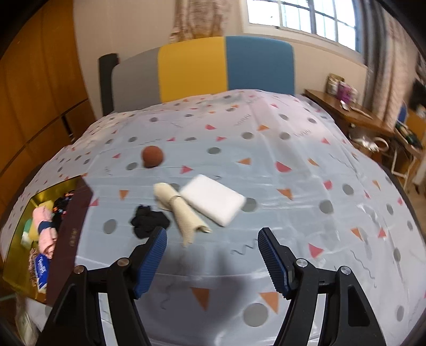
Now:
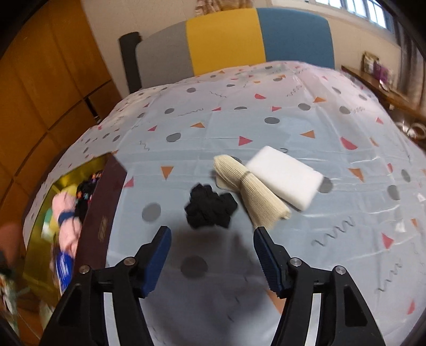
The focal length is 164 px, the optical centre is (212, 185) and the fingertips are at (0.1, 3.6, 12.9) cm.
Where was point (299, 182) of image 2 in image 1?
[221, 203]
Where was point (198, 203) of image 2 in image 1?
[139, 219]
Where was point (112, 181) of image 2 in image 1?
[81, 200]
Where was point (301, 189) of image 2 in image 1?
[222, 209]
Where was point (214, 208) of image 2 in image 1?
[151, 224]
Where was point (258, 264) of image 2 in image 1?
[184, 267]
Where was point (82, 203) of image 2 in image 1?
[57, 216]
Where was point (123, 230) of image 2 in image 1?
[89, 240]
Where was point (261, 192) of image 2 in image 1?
[182, 212]
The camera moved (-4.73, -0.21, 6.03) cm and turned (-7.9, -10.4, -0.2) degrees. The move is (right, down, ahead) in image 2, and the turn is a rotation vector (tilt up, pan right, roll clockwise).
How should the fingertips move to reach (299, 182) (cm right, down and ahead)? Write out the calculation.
Match in image 1: (221, 203)
Lens distortion: too large to triangulate
Depth ~ 17.6 cm
Right of the camera ~ 10.4 cm
Down from the camera ~ -0.4 cm
Offset = (right, down, depth) - fingertips = (10.4, -0.4, 17.6) - (0.1, 3.6, 12.9) = (10.3, -4.0, 4.7) cm
Would closing now pinch that exact spot? no
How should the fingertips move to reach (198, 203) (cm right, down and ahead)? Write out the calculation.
Match in image 1: (139, 219)
Lens distortion: too large to triangulate
Depth ~ 16.4 cm
Right of the camera = (x - centre x) * depth / focal length = (198 - 212) * 16.4 / 164 = -1.4 cm
Down from the camera = (y - centre y) * depth / focal length = (203 - 185) * 16.4 / 164 = 1.8 cm
Offset = (right, down, depth) - fingertips = (-1.4, 1.8, 16.4) - (0.1, 3.6, 12.9) = (-1.5, -1.8, 3.5) cm
Would closing now pinch that exact spot? no
